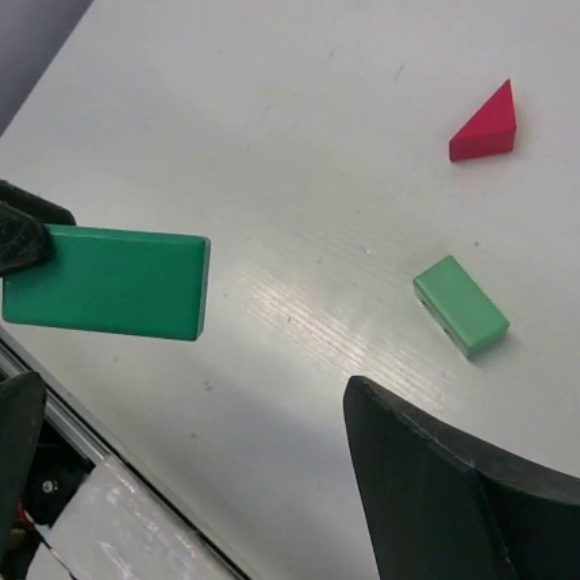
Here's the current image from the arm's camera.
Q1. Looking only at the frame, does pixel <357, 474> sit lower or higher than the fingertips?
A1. Lower

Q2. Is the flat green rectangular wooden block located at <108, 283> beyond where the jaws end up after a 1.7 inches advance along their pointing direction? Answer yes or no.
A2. No

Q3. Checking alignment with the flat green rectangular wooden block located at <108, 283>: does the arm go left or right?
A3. left

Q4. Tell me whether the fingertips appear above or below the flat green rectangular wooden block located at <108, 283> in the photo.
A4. Below

